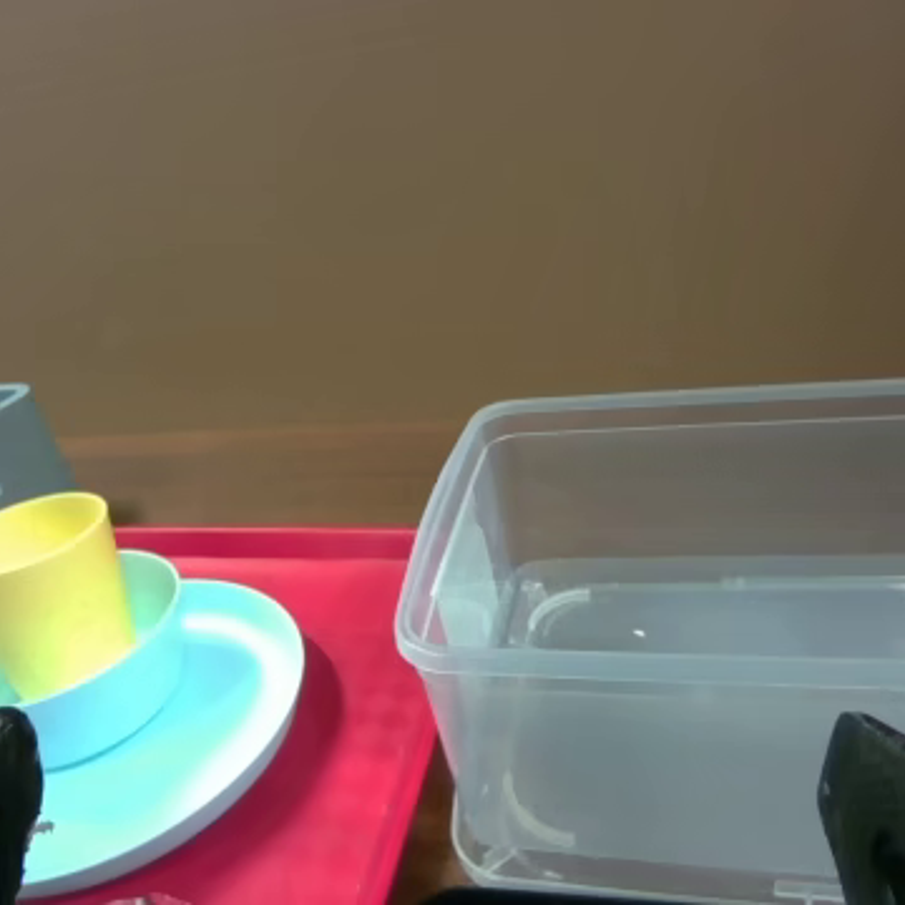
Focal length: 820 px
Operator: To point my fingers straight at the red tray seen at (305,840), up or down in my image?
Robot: down
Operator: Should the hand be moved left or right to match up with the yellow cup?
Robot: left
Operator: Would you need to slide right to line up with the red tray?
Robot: No
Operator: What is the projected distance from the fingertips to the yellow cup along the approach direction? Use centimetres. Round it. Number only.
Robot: 21
